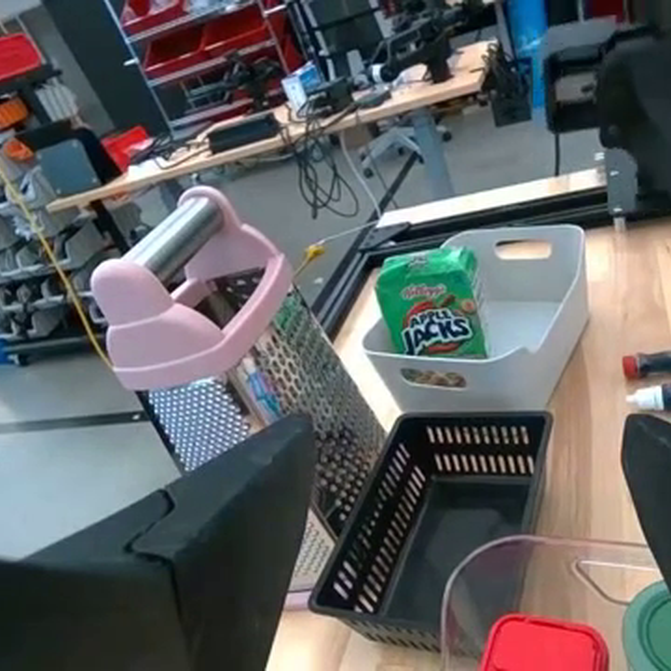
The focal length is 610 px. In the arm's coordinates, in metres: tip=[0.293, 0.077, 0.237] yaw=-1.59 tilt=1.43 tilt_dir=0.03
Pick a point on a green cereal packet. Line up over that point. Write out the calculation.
Green cereal packet: at (429, 304)
Spot straight below the gripper: below the image
Error right in the image: about -0.042 m
Error up in the image: about 0.333 m
Image right, in the arm's axes = (cos(yaw), sin(yaw)) = (cos(-1.59), sin(-1.59)) = (-0.019, -1.000)
Image up, in the arm's axes = (-sin(yaw), cos(yaw)) = (1.000, -0.019)
Move = error right * image right + error up * image up = -0.042 * (-0.019, -1.000) + 0.333 * (1.000, -0.019) = (0.334, 0.036) m
Goal = tip + move = (0.293, 0.077) + (0.334, 0.036) = (0.627, 0.113) m
Length of the move = sqrt(0.334^2 + 0.036^2) = 0.336 m
Lined up before the move (within 0.02 m)? 0.336 >= 0.02, so no
